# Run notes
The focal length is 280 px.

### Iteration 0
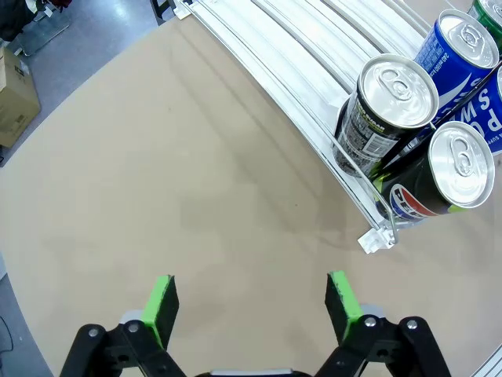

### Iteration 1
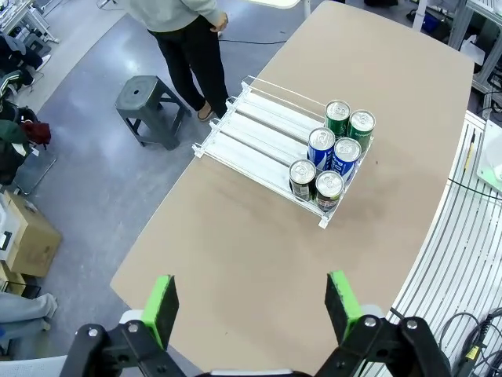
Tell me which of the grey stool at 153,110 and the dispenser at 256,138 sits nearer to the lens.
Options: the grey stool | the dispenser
the dispenser
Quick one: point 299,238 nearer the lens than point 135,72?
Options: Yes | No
Yes
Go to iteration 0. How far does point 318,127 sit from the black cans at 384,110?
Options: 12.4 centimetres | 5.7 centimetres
12.4 centimetres
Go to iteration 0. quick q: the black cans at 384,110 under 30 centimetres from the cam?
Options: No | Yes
Yes
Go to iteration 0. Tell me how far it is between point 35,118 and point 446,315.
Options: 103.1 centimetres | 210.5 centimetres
210.5 centimetres
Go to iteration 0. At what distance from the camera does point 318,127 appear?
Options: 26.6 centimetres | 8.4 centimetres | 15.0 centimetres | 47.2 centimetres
26.6 centimetres
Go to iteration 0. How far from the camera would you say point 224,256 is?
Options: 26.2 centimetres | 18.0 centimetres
26.2 centimetres
